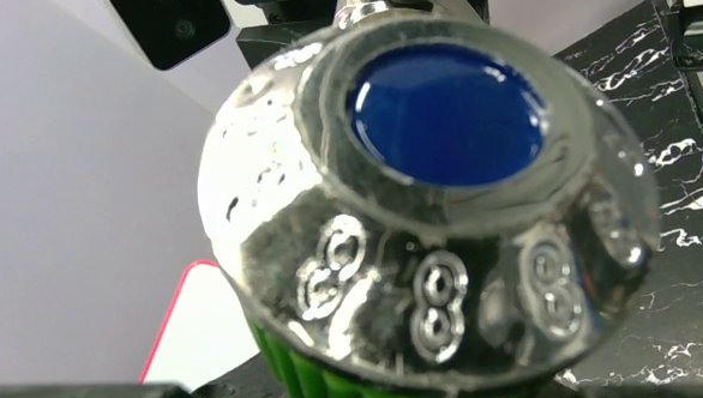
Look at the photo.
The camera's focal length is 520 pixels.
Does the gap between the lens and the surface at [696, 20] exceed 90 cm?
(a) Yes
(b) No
b

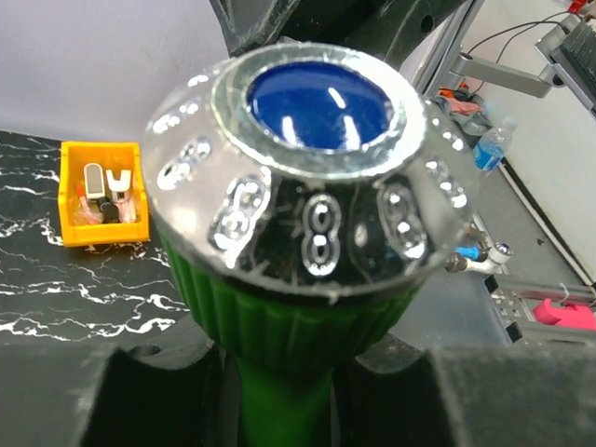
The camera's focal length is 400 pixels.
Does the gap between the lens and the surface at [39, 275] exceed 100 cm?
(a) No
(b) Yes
a

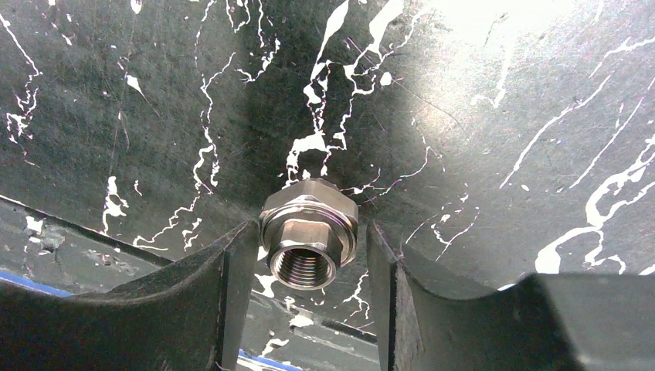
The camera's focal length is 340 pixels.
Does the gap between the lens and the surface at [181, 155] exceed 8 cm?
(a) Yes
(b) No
a

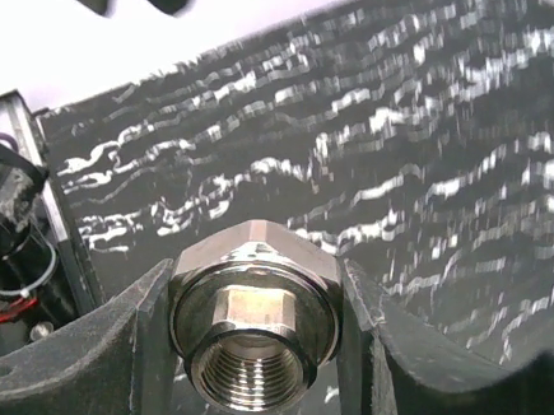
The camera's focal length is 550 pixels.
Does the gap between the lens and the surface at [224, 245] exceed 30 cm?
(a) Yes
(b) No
b

